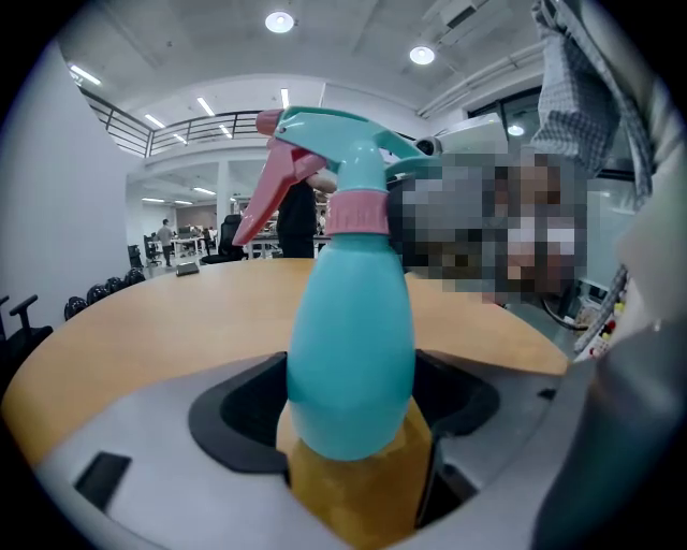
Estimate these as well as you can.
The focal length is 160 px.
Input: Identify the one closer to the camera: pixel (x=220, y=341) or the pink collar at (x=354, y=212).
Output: pink collar at (x=354, y=212)
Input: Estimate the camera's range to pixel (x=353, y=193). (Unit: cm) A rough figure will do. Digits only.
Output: 6
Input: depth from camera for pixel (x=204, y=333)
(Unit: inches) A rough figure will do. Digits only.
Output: 7
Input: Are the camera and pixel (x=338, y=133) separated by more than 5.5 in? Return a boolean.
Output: false
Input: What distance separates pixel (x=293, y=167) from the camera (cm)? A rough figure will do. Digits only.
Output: 9
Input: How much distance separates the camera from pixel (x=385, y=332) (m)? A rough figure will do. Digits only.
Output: 0.06
